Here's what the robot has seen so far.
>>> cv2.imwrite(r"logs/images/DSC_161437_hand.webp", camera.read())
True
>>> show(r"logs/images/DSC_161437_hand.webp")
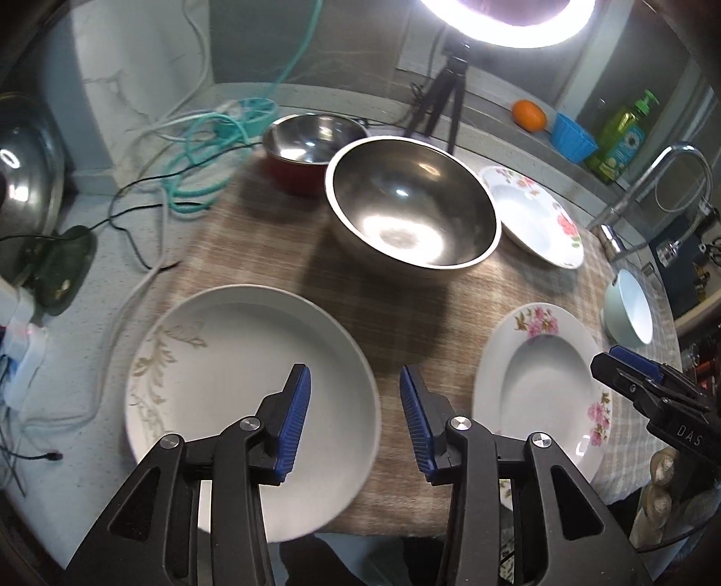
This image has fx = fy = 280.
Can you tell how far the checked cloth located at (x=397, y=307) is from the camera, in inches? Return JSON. {"value_in": 9.2}
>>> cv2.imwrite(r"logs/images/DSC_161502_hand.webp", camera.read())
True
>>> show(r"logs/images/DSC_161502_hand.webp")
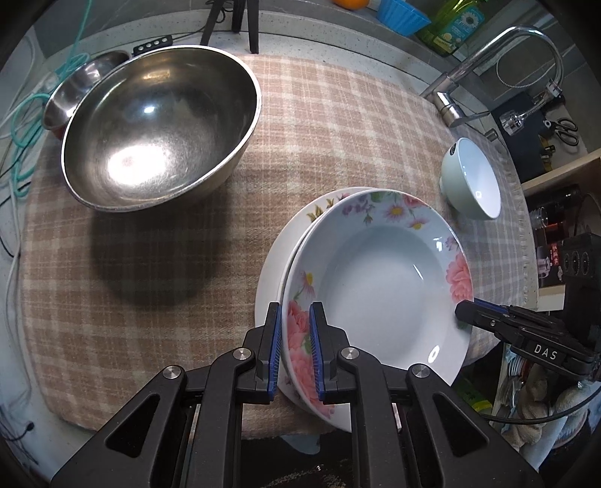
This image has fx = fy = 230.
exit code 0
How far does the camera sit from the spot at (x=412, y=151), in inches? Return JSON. {"value_in": 10.0}
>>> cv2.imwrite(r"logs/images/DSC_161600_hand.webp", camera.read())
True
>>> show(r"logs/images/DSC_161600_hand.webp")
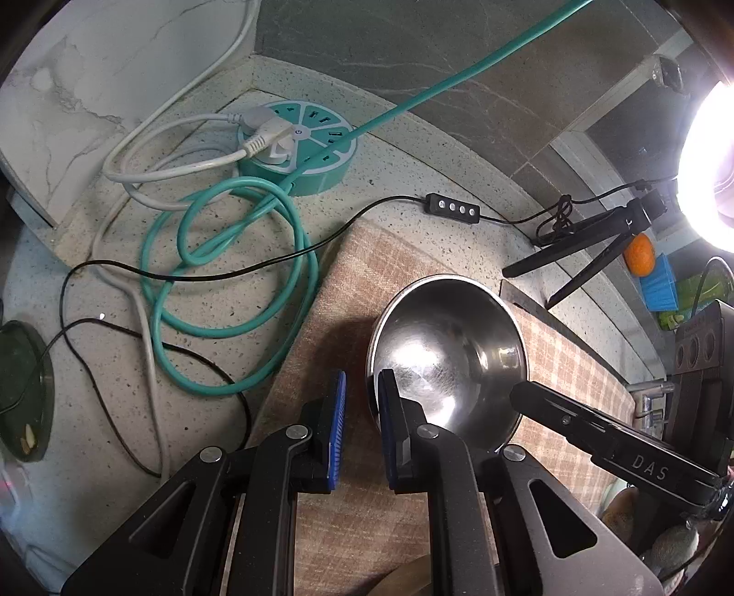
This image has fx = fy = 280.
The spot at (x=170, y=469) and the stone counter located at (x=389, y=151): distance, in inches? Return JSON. {"value_in": 14.7}
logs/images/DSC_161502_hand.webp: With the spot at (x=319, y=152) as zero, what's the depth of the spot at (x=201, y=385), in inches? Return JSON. {"value_in": -5.7}
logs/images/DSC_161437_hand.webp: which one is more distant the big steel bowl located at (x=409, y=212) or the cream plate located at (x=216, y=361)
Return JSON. {"value": "big steel bowl"}
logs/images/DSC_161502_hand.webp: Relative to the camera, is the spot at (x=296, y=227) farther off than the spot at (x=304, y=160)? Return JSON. {"value": false}
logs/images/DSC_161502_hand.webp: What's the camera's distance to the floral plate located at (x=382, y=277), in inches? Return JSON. {"value_in": 6.4}
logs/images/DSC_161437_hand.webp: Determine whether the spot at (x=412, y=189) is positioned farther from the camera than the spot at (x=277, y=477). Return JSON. {"value": true}
